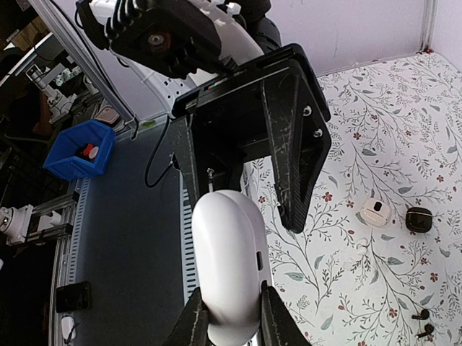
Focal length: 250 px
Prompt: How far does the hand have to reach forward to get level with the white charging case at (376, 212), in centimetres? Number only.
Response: 24.2

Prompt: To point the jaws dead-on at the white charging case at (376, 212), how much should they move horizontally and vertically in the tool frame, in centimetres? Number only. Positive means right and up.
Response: 24.8, -13.4

